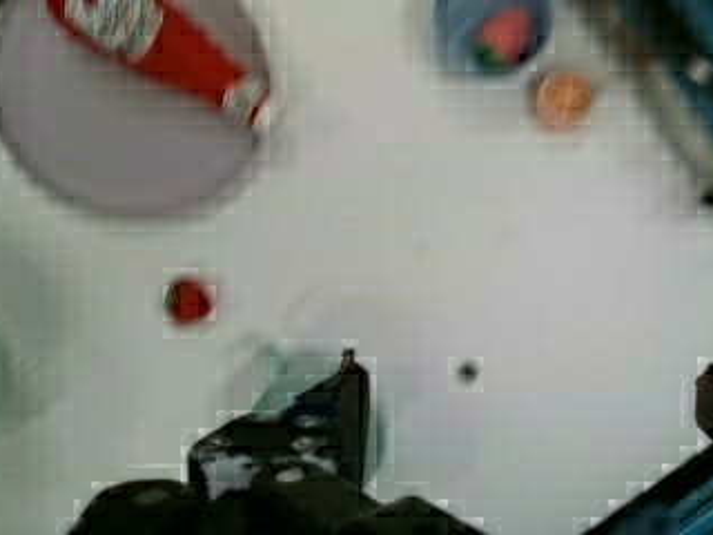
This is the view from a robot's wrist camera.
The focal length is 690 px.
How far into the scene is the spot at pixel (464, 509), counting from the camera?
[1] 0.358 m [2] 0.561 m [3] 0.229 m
2
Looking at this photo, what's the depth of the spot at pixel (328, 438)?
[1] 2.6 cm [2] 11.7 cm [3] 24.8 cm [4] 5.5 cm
2
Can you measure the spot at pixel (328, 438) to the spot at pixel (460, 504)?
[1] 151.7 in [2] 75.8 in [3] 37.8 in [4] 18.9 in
4
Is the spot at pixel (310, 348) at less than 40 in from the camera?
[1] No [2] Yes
2
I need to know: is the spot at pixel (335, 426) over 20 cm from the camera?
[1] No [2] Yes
1
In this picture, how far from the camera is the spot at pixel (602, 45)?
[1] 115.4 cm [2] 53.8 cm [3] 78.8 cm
2
